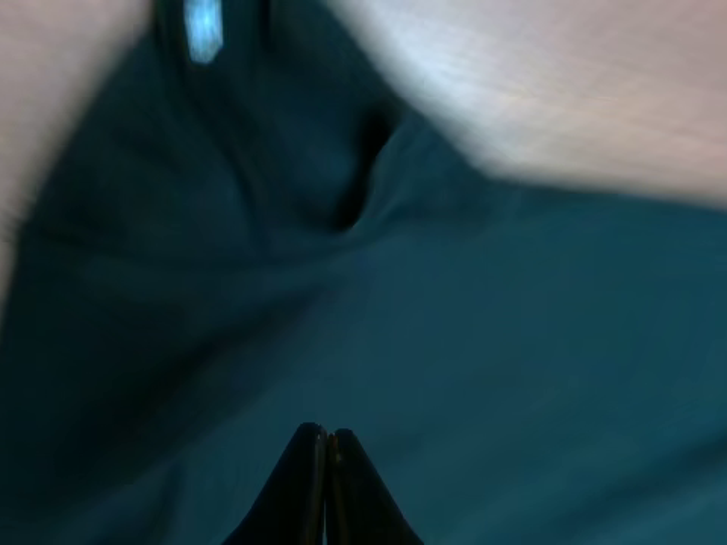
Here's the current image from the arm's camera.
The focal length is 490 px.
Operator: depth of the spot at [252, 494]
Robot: 22.6 centimetres
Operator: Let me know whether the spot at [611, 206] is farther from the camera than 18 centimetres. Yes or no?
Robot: yes
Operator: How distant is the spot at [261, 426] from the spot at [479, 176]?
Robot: 15.0 centimetres
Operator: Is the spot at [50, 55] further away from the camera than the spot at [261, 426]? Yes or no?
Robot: no
